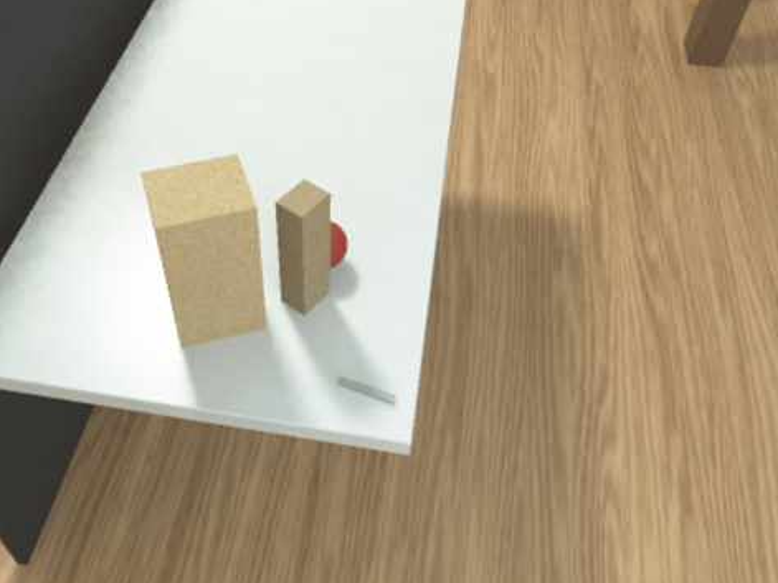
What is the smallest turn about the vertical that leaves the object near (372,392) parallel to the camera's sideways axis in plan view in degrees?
20 deg.
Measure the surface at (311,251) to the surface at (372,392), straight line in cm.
19.0 centimetres.
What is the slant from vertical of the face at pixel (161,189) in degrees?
90 deg.
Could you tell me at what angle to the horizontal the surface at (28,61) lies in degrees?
90 deg.
